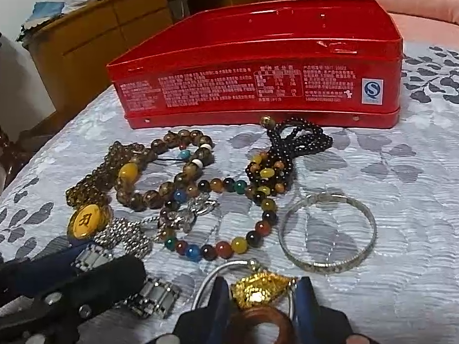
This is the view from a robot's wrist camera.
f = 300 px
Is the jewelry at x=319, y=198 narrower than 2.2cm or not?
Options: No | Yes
No
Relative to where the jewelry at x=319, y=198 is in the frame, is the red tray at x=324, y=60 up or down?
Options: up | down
up
